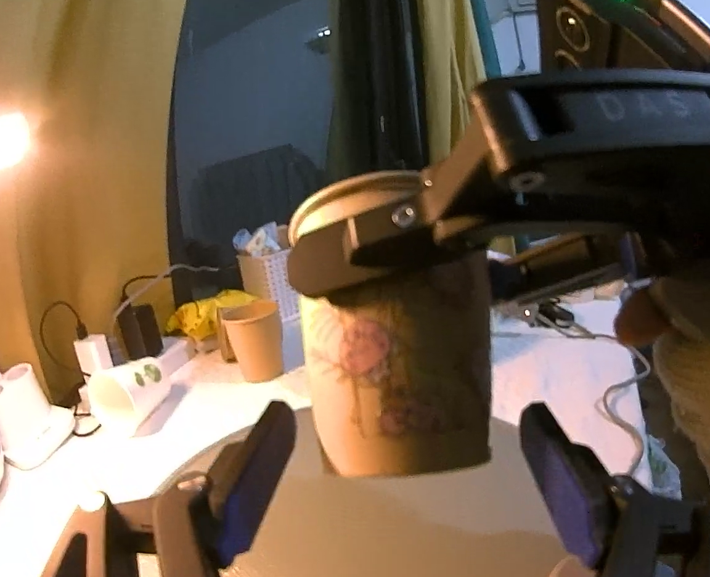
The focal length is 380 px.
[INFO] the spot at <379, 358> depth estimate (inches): 3.7
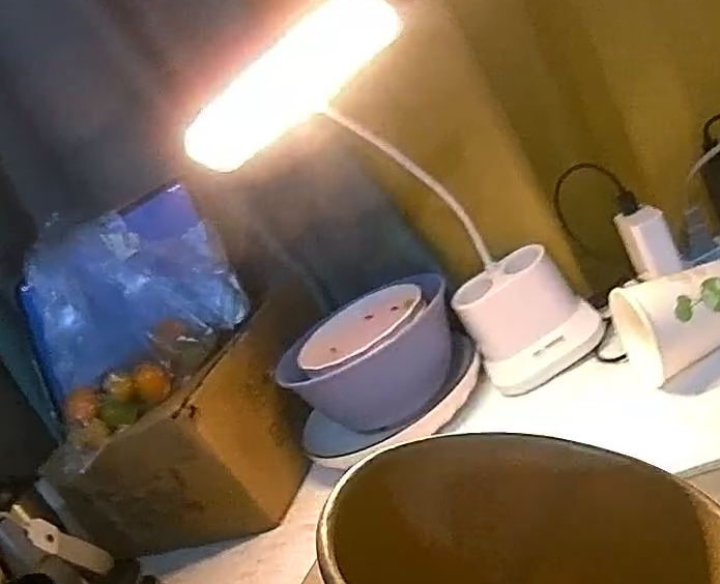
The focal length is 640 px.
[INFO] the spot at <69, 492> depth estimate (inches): 22.3
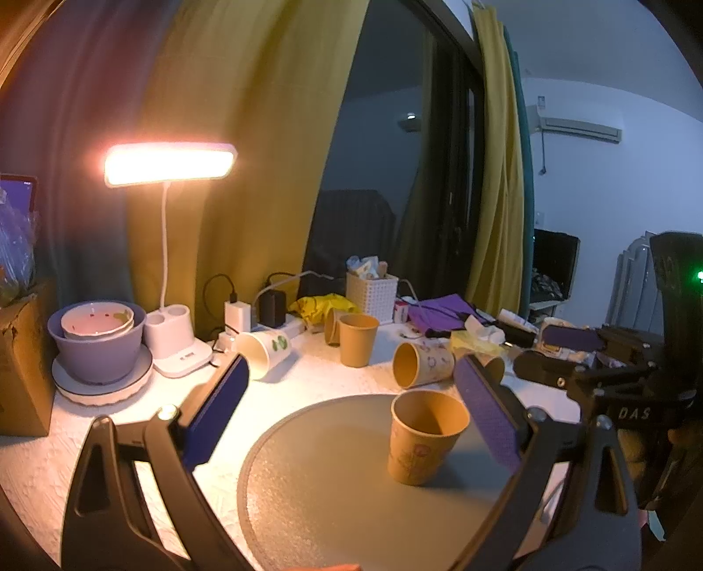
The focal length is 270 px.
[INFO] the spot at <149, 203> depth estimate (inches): 11.7
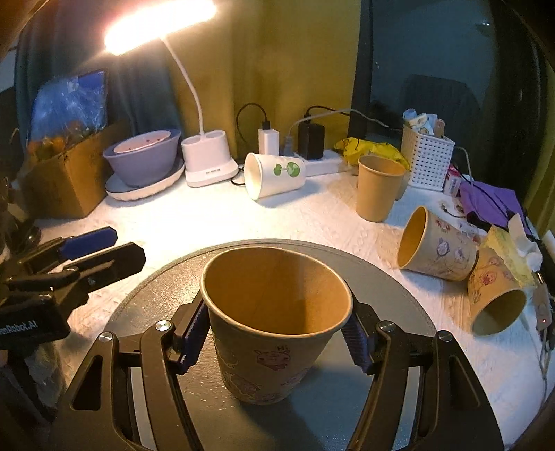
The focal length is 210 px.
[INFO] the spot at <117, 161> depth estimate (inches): 11.2
